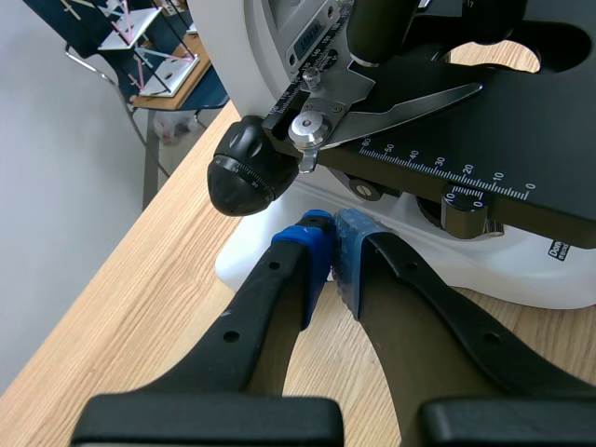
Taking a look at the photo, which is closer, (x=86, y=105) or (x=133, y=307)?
(x=133, y=307)

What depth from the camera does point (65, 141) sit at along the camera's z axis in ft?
3.99

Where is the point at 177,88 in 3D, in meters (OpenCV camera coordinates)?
(-0.366, -0.418, 1.077)

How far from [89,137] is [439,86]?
1.43 m

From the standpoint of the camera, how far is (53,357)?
1.277 ft

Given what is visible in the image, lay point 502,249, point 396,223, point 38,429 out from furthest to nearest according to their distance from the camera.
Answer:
point 38,429 > point 396,223 > point 502,249

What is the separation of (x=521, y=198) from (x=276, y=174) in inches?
5.72

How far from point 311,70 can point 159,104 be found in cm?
106.7

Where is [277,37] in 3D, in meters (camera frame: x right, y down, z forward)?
(-0.011, -0.095, 0.179)

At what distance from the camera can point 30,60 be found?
3.675 ft

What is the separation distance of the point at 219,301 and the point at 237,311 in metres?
0.29

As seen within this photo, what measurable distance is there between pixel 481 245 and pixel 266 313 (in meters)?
0.19

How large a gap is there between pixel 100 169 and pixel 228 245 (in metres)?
1.23

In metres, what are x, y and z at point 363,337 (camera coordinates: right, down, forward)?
(0.050, 0.086, 0.294)

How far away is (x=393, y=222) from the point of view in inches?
9.95

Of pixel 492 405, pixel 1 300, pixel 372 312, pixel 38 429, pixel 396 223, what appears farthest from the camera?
pixel 1 300

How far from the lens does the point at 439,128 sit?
136mm

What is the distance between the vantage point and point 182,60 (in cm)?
113.0

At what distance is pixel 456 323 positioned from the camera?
0.07 m

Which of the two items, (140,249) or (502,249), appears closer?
(502,249)

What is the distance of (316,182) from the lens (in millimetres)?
273

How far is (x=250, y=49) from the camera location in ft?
0.60

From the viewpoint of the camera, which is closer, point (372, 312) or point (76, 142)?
point (372, 312)
